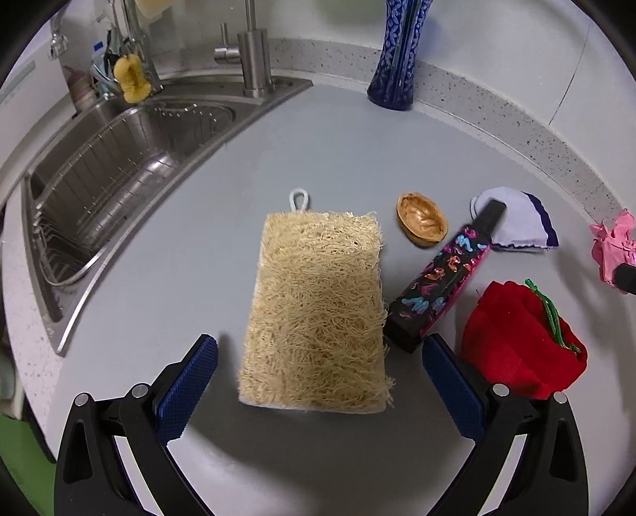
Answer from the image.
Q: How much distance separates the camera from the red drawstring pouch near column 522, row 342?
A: 2.9 in
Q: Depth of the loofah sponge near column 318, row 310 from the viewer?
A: 4.1 in
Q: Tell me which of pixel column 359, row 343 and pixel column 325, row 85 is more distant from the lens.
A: pixel column 325, row 85
